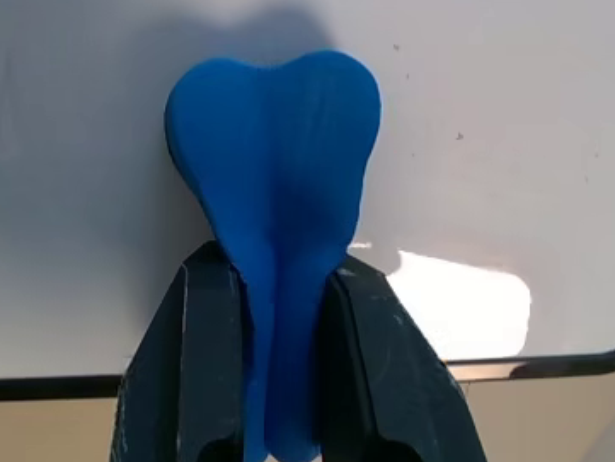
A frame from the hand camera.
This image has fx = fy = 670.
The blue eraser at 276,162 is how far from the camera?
around 11.0 centimetres
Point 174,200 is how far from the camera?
around 13.7 centimetres
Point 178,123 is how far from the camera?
around 10.6 centimetres
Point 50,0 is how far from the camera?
around 11.6 centimetres
